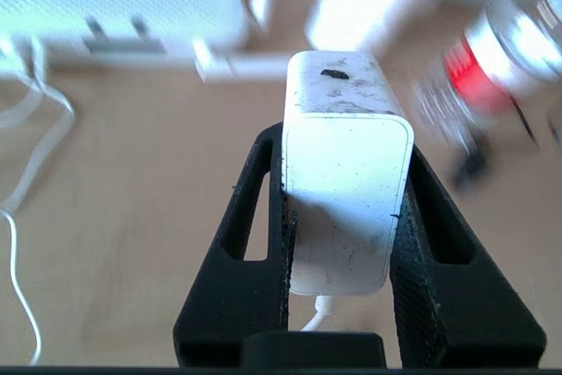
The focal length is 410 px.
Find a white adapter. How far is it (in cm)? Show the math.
Location: (346, 141)
Opposite edges: (282, 172), (406, 175)
Apparent size = √((406 - 282)² + (175 - 172)²) = 124 px
True size ≈ 3.0 cm
Depth = focal length · true size / apparent size = 410 · 3.0 / 124 = 9.9 cm
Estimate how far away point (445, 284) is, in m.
0.08
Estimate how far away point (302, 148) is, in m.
0.09
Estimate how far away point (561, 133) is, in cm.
47.2
